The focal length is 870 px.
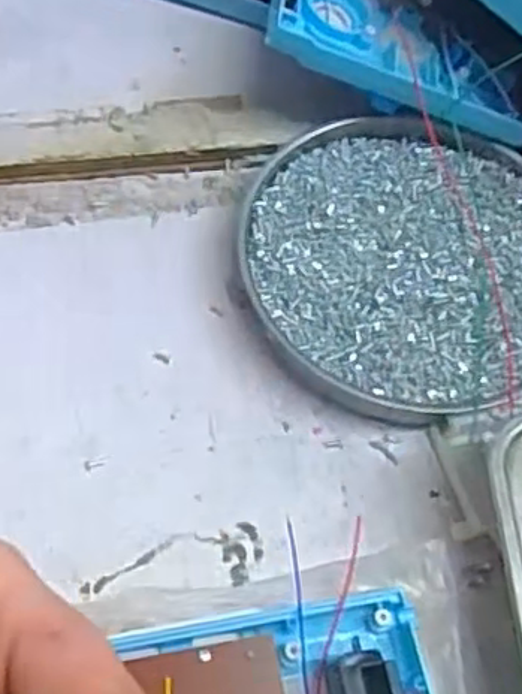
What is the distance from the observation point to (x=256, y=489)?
0.321 metres

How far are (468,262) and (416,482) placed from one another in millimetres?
93

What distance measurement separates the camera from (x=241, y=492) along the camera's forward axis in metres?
0.320

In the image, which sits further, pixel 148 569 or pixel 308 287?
pixel 308 287

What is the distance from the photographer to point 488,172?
0.374 m

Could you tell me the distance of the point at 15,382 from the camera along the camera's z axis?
0.332m

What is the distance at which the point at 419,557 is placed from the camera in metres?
0.285

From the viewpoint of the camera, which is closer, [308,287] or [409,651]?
[409,651]

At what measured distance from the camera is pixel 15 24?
406 mm

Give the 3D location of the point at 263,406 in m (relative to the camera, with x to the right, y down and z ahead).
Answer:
(0.001, 0.022, 0.337)

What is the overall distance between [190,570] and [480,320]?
14.5cm

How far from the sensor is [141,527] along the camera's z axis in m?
0.311

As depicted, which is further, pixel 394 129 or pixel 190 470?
pixel 394 129

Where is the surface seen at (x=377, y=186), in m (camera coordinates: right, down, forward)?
(0.050, -0.069, 0.371)

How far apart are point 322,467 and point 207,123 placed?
16.1 cm

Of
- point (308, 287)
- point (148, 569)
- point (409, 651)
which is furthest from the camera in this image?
point (308, 287)

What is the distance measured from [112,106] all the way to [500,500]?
231mm

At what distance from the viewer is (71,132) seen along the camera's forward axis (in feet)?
1.222

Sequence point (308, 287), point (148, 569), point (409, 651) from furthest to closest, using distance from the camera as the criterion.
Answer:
point (308, 287) > point (148, 569) > point (409, 651)

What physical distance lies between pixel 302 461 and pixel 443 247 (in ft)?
0.353

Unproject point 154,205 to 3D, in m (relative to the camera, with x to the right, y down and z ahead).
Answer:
(-0.046, -0.062, 0.374)

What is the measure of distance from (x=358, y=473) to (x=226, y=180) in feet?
0.468

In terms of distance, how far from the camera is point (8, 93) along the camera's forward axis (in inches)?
14.98
